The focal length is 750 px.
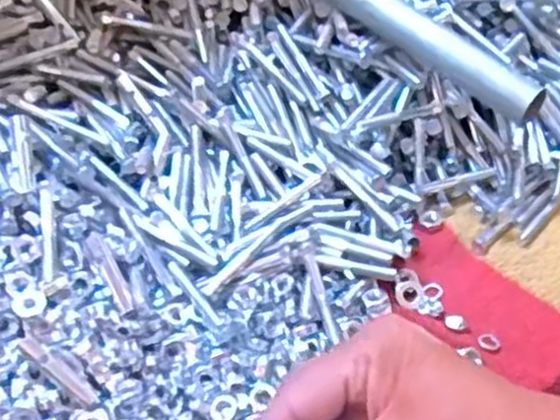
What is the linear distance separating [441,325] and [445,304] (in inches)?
0.85

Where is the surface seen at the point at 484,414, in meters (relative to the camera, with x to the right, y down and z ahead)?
(0.072, 0.073, 0.255)

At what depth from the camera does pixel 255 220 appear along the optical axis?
1.424 ft

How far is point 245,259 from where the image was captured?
0.418 m

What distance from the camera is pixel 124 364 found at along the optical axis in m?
0.383

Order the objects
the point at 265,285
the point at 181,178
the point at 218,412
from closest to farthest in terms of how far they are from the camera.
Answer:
1. the point at 218,412
2. the point at 265,285
3. the point at 181,178

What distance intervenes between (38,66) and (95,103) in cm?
3.9

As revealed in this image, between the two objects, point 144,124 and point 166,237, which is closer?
point 166,237

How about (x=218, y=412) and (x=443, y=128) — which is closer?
(x=218, y=412)

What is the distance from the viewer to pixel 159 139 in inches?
18.67

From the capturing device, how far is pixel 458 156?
47.1 centimetres

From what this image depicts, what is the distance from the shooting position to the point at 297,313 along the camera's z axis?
40.4cm

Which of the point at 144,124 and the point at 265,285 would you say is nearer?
the point at 265,285

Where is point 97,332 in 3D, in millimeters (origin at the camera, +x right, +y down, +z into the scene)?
(-87, 61, 389)

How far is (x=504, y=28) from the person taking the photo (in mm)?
503

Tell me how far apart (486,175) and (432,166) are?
0.035 metres

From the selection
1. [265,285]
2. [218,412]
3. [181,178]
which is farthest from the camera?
[181,178]

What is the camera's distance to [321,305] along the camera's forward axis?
0.399 m

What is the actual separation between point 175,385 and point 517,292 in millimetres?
189

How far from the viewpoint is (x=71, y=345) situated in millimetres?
382

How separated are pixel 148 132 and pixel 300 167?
9.4 centimetres

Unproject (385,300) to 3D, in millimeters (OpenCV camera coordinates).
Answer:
(57, 49, 402)

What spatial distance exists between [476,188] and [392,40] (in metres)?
0.102
